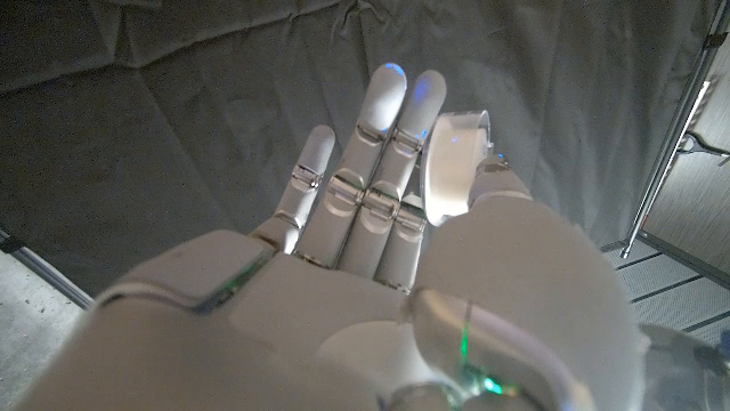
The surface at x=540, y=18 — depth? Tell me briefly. Maybe 51.1 cm.
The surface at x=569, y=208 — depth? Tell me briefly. Maybe 75.4 cm.
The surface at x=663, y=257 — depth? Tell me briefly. Maybe 169.3 cm.
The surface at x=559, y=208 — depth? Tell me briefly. Maybe 74.6 cm.
